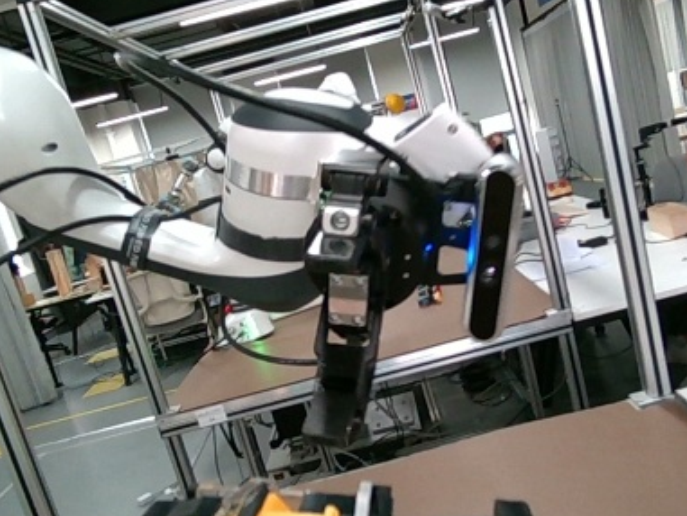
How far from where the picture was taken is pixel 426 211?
403 mm

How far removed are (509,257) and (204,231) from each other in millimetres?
228

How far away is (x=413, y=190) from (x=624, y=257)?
93.7 centimetres

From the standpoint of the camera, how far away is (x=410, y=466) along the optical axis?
4.102 feet

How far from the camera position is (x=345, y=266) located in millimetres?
387

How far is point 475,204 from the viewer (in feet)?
1.283

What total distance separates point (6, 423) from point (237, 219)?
39.88 inches

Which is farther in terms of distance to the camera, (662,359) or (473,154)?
(662,359)

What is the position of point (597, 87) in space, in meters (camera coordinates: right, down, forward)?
(0.431, -0.289, 1.161)

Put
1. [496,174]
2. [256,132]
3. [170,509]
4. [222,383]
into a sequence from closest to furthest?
[170,509], [496,174], [256,132], [222,383]

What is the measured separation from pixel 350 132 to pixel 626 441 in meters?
0.938

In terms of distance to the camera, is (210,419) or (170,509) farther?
(210,419)

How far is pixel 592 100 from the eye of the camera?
3.847 ft

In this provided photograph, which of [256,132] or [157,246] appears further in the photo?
[157,246]

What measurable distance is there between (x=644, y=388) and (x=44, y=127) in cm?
113.5

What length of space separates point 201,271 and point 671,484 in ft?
2.654

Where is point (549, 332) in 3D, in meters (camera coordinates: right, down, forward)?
(0.572, 0.208, 1.901)

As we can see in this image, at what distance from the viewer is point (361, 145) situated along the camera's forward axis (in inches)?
16.84

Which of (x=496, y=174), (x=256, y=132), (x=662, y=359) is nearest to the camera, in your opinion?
(x=496, y=174)

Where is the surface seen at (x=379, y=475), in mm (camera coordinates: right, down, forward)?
(66, 394, 1251)

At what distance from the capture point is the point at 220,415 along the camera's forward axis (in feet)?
6.315

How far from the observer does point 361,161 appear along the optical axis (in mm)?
408

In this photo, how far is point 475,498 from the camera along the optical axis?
1078 millimetres
